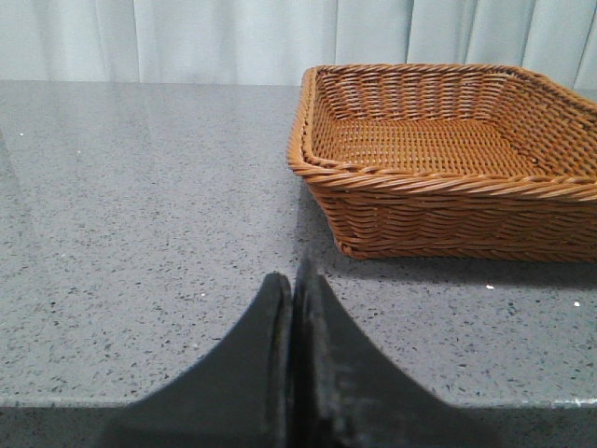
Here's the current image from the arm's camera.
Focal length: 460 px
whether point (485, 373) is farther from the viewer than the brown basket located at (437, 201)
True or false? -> false
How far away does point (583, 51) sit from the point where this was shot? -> 28.8 inches
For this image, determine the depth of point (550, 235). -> 10.1 inches
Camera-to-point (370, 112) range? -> 20.6 inches
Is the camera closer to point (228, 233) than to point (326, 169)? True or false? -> false
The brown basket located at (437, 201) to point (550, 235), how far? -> 3.0 inches
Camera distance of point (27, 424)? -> 7.3 inches
